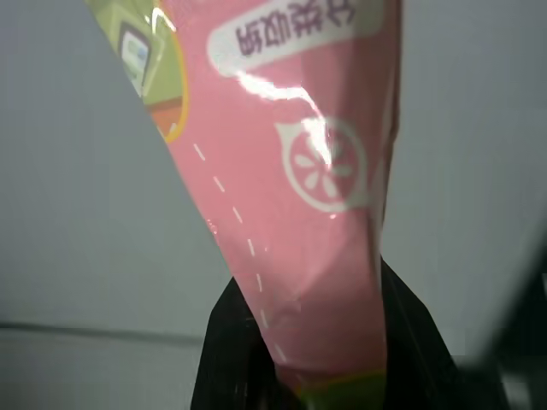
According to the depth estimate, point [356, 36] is 5 cm from the camera.
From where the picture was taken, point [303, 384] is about 6 cm away.
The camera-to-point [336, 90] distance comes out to 5 cm.
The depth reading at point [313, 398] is 6 cm.
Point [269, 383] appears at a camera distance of 6 cm.
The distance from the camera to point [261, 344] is 6 cm.
